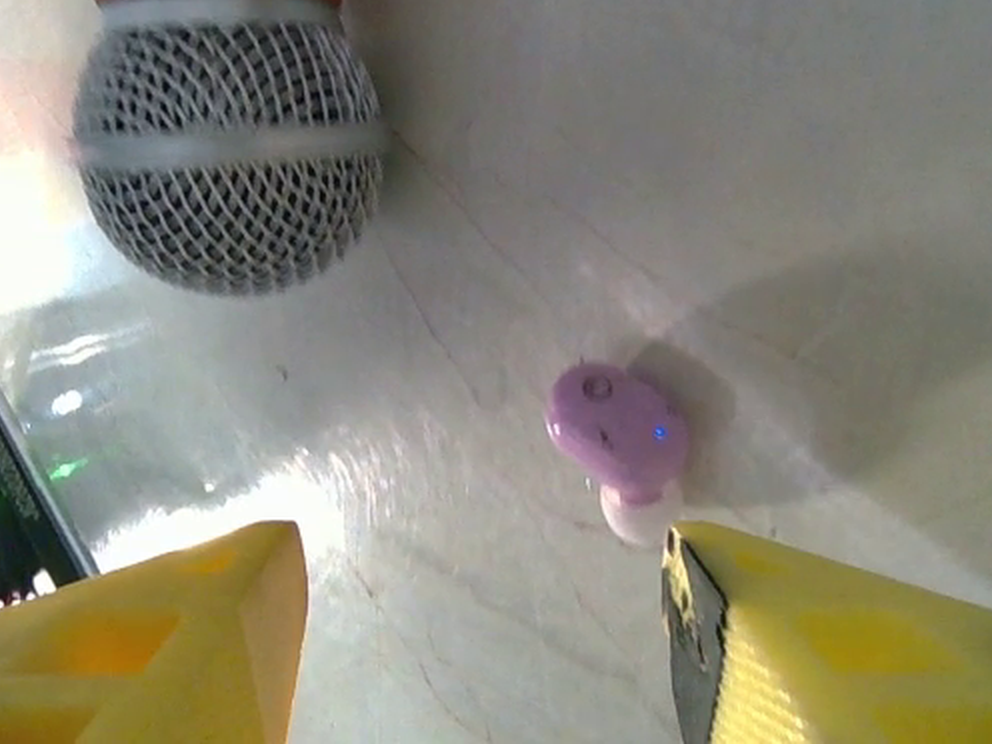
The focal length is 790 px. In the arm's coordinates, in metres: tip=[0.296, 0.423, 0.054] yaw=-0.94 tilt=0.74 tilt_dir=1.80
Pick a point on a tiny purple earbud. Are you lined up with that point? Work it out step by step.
Tiny purple earbud: pixel (611, 423)
Spot straight below the gripper: (599, 483)
Gap right in the image ≈ 0.001 m
Gap up in the image ≈ 0.009 m
Image right, in the arm's axes = (cos(yaw), sin(yaw)) = (cos(-0.94), sin(-0.94)) = (0.590, -0.808)
Image up, in the arm's axes = (-sin(yaw), cos(yaw)) = (0.808, 0.590)
Move = gap right × image right + gap up × image up = 0.001 × (0.590, -0.808) + 0.009 × (0.808, 0.590) = (0.008, 0.005) m
New position = tip + move = (0.296, 0.423) + (0.008, 0.005) = (0.304, 0.428) m
Length of the move = √(0.008² + 0.005²) = 0.009 m
Lined up (within 0.02 m)? 0.009 < 0.02, so yes
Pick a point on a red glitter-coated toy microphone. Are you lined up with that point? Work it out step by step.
Red glitter-coated toy microphone: pixel (229, 119)
Spot straight below the gripper: (599, 483)
Gap right in the image ≈ -0.044 m
Gap up in the image ≈ 0.052 m
Image right, in the arm's axes = (cos(yaw), sin(yaw)) = (cos(-0.94), sin(-0.94)) = (0.590, -0.808)
Image up, in the arm's axes = (-sin(yaw), cos(yaw)) = (0.808, 0.590)
Move = gap right × image right + gap up × image up = -0.044 × (0.590, -0.808) + 0.052 × (0.808, 0.590) = (0.016, 0.066) m
New position = tip + move = (0.296, 0.423) + (0.016, 0.066) = (0.312, 0.489) m
Length of the move = √(0.016² + 0.066²) = 0.068 m
Lined up (within 0.02 m)? 0.068 ≥ 0.02, so no
